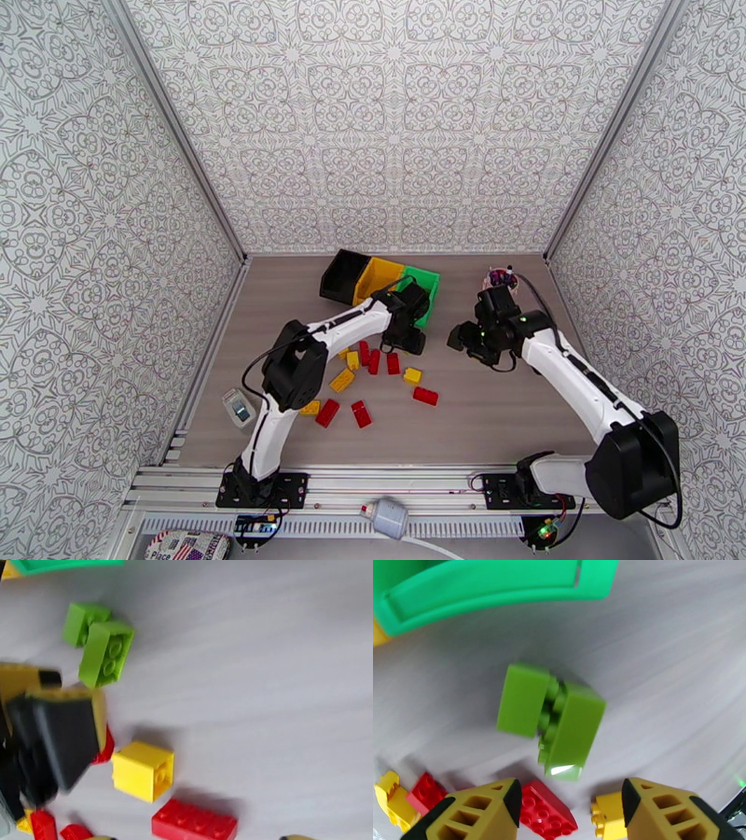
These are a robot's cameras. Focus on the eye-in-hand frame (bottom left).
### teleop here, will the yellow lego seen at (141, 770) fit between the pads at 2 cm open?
no

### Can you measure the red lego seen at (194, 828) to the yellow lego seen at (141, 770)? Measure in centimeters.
That's roughly 6.1 cm.

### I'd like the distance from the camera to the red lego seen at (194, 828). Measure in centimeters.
Roughly 22.7 cm from the viewpoint.

